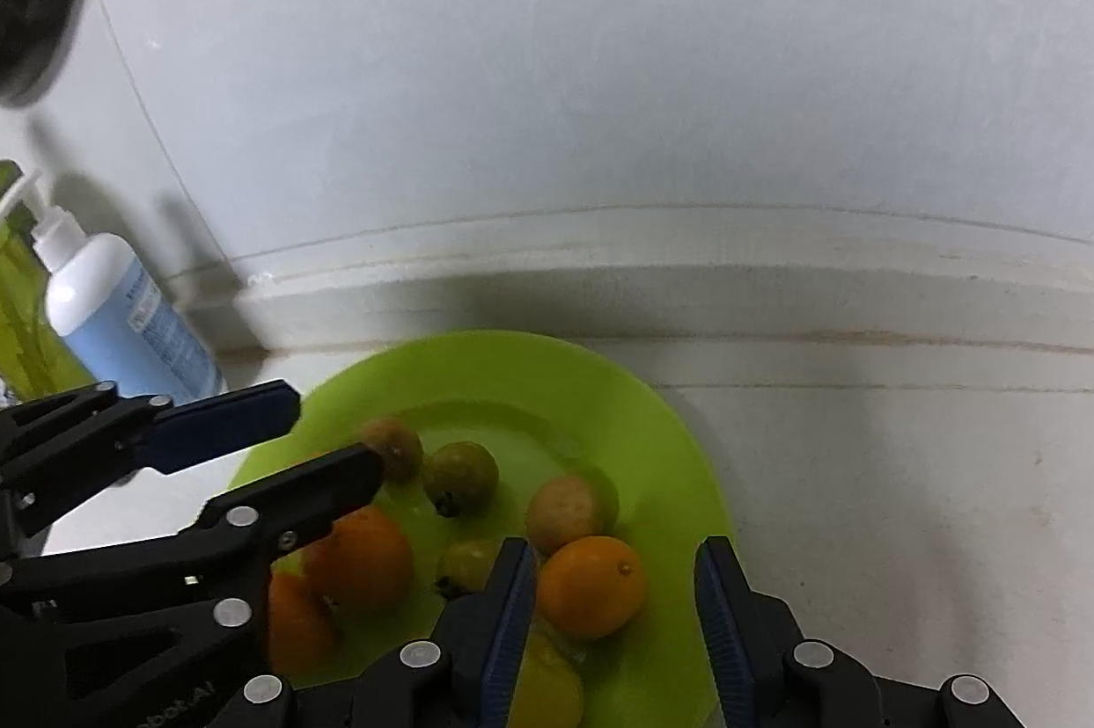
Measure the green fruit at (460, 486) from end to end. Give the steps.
Real size ~ 2.8 cm
Edges: (460, 441), (460, 518)
Size in pixels = 518 - 441 = 77 px
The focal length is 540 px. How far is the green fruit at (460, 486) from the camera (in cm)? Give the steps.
Distance from the camera = focal length * real size / size in pixels = 540 * 2.8 / 77 = 19.6 cm
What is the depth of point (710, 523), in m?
0.176
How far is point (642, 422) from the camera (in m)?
0.205
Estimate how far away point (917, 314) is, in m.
0.226
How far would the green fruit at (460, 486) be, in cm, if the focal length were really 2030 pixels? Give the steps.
Distance from the camera = focal length * real size / size in pixels = 2030 * 2.8 / 77 = 73.8 cm
